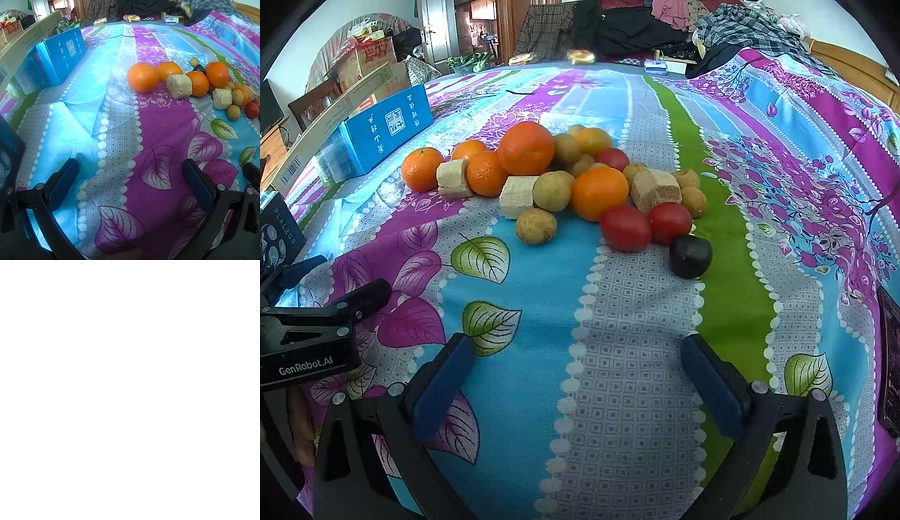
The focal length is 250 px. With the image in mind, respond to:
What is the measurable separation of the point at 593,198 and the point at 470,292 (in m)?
0.089

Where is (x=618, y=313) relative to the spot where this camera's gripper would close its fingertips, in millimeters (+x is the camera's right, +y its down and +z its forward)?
(17, -15, -20)

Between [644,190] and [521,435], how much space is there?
14.8 cm

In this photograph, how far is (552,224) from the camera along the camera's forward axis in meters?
0.143

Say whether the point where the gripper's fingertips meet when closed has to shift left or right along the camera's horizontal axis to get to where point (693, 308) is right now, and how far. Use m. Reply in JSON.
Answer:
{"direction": "right", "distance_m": 0.055}

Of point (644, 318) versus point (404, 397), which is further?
point (644, 318)

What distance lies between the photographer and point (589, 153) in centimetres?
19.7

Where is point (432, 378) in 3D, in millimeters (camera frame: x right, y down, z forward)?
(-49, 38, 65)

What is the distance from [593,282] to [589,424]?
0.226 ft

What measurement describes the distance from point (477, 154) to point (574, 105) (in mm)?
238

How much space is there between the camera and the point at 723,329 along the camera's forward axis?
0.104 metres

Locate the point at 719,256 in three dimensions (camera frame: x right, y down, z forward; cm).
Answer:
(8.9, -0.7, 13.9)

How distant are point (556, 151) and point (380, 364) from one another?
178mm

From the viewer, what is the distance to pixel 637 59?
3.378ft

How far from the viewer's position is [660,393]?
8.8 cm

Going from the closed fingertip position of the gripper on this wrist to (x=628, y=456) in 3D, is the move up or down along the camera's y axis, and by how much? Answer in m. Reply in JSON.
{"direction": "down", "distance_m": 0.036}

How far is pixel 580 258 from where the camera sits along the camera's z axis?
139 millimetres

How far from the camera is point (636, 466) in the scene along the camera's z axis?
68 millimetres

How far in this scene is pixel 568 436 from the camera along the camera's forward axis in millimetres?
77

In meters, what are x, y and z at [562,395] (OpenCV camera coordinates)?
(-0.007, 0.051, 0.088)

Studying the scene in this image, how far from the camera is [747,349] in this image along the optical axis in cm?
9.7

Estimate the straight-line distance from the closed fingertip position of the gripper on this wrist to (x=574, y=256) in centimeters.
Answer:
4.4

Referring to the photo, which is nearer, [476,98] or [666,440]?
[666,440]

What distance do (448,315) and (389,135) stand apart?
1.042 feet

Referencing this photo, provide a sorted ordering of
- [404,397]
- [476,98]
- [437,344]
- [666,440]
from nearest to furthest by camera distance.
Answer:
[404,397] → [666,440] → [437,344] → [476,98]

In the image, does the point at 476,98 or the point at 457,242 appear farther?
the point at 476,98

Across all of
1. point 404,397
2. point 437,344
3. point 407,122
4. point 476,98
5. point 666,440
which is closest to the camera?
point 404,397
